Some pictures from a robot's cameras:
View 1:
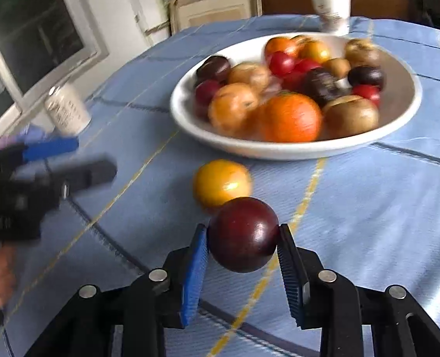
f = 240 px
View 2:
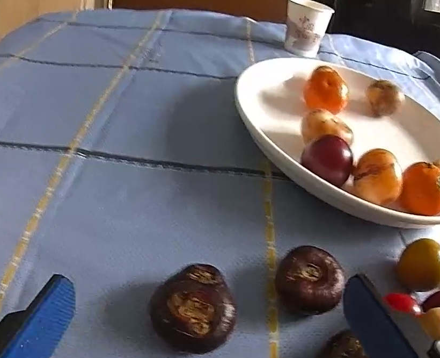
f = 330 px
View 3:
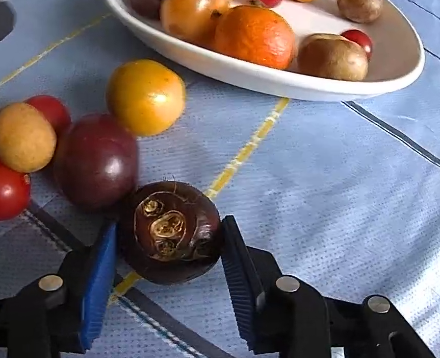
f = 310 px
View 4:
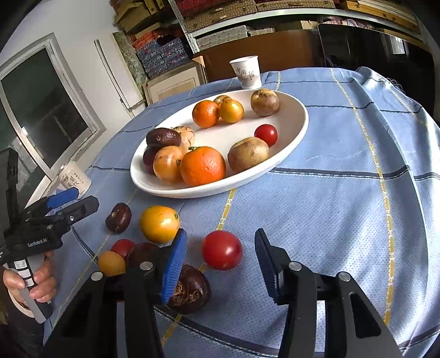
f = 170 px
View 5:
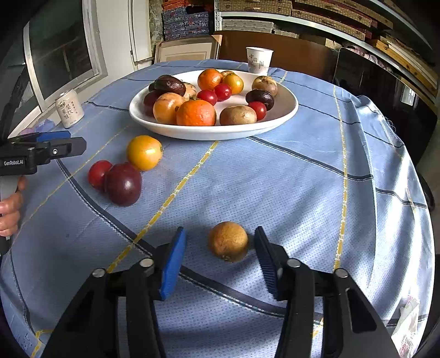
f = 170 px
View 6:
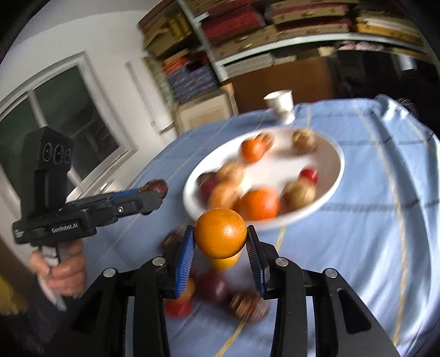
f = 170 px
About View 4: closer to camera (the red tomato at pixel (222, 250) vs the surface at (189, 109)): The red tomato at pixel (222, 250)
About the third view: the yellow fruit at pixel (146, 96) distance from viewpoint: 13 cm
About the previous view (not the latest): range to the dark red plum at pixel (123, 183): 13 cm
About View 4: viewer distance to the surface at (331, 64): 73 cm
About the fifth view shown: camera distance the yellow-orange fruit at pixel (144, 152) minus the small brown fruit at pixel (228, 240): 5 cm
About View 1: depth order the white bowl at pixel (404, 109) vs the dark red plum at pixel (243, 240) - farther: The white bowl
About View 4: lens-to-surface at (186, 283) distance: 11 cm
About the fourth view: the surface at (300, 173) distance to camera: 17 cm
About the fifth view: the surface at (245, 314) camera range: 9 cm
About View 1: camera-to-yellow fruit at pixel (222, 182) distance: 15 cm
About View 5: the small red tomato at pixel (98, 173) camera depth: 14 cm
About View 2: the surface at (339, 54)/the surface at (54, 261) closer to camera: The surface at (54, 261)
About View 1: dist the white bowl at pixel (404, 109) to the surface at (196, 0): 152 cm
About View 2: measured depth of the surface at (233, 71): 40 cm
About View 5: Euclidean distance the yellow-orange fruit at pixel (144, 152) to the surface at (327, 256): 19 cm
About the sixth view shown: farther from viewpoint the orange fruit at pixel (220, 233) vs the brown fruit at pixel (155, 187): The brown fruit
